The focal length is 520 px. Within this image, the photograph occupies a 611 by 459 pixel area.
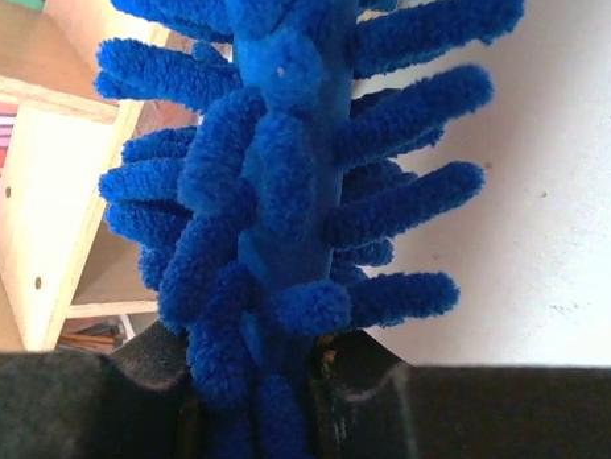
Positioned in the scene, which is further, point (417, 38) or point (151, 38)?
point (151, 38)

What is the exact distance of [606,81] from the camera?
0.33 m

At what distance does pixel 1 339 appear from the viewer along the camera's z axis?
0.32 metres

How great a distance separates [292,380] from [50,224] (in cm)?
25.8

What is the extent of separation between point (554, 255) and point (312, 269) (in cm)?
29.8

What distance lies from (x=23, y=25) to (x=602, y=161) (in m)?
0.34

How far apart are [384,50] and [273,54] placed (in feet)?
0.06

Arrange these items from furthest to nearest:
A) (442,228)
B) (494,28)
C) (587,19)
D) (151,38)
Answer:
(442,228)
(587,19)
(151,38)
(494,28)

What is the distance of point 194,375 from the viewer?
0.264 ft

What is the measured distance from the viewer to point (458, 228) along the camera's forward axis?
391 mm

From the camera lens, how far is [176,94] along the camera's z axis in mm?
94

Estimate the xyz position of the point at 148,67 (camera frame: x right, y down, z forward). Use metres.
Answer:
(-0.029, -0.029, 0.092)

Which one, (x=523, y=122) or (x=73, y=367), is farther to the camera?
(x=523, y=122)

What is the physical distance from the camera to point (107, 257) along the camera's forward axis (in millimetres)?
348

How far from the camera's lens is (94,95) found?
23.4 centimetres

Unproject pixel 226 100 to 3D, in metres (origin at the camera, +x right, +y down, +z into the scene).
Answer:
(-0.012, -0.020, 0.081)

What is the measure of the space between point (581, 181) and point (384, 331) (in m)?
0.18

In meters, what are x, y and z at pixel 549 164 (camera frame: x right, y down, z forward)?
(0.157, -0.042, 0.347)

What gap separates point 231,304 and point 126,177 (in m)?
0.03

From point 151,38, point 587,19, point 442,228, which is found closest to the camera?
point 151,38

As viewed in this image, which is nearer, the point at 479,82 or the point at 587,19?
the point at 479,82

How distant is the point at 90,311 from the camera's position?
0.31 metres

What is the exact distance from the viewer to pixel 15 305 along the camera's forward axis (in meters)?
0.34
